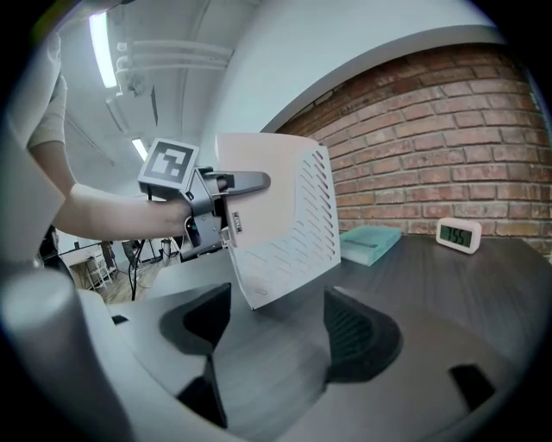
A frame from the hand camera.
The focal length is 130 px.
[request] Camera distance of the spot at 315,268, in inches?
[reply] Around 11.5 inches.
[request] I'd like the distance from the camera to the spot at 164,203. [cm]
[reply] Around 16.0 centimeters.
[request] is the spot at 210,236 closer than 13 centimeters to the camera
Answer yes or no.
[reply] No.
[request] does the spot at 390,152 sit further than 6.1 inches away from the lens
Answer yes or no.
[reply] Yes.
